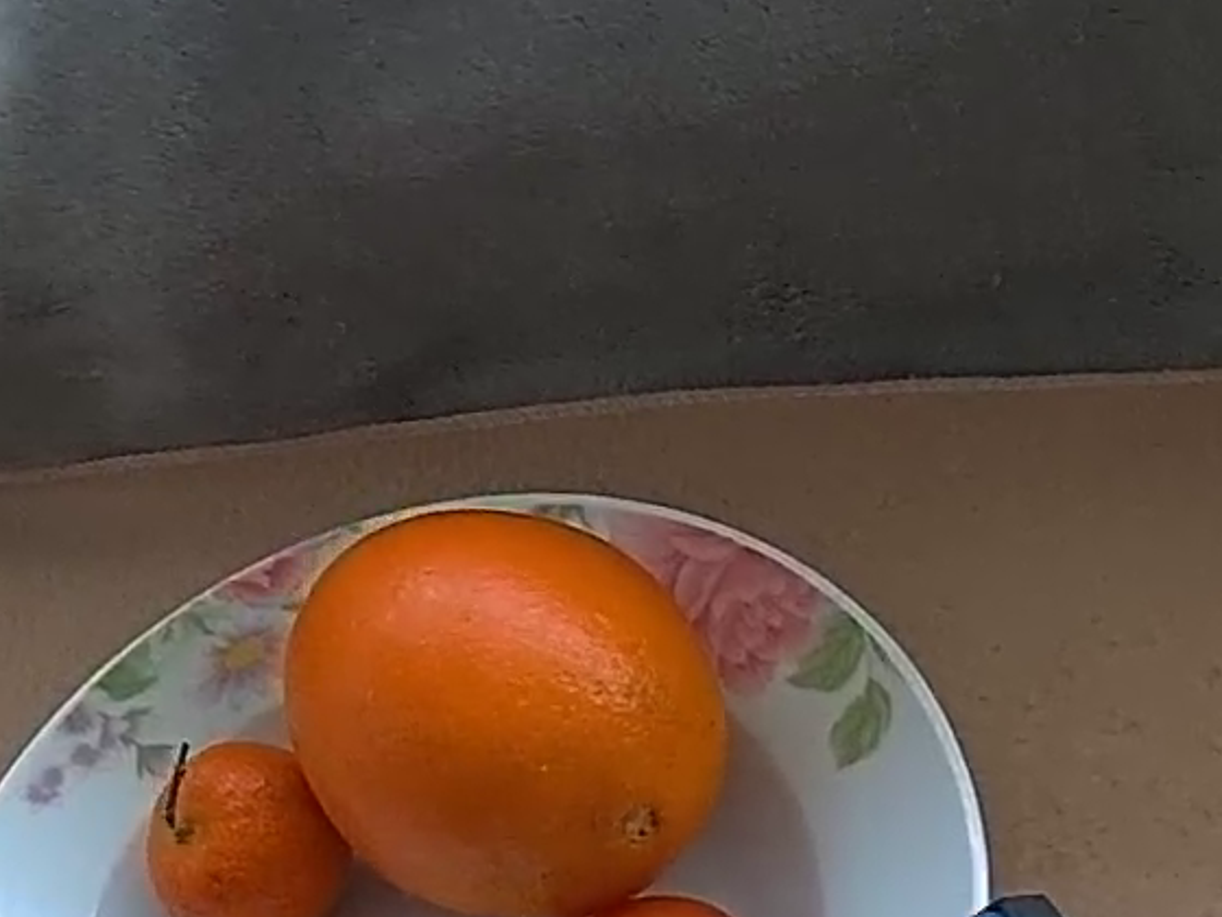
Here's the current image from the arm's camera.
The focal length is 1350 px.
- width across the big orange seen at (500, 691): 2.4 inches.
